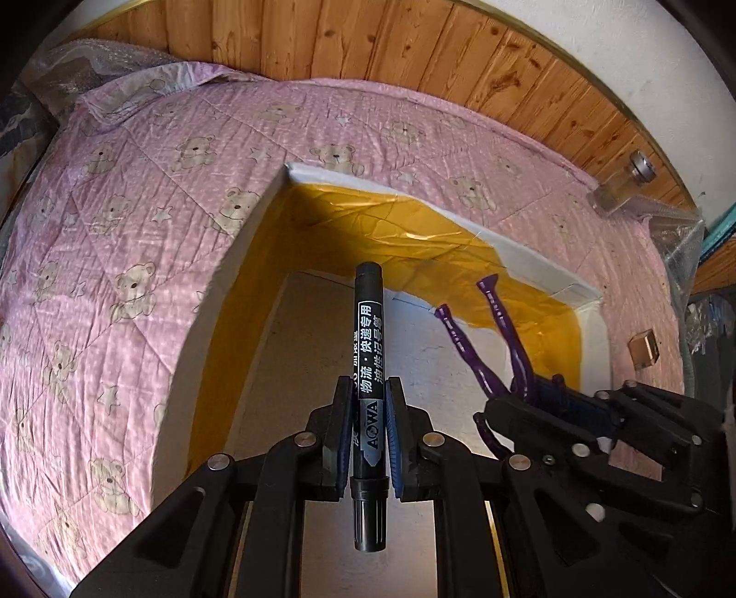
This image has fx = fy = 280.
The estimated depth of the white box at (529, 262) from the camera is 153 mm.
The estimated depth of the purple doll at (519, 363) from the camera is 122 mm.
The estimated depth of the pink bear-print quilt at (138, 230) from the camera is 216 mm.
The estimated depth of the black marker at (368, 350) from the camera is 122 mm.
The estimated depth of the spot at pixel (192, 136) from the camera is 266 mm.
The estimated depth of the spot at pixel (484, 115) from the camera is 398 mm.
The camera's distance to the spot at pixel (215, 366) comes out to 127 mm.
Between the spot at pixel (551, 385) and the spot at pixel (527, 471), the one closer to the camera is the spot at pixel (527, 471).
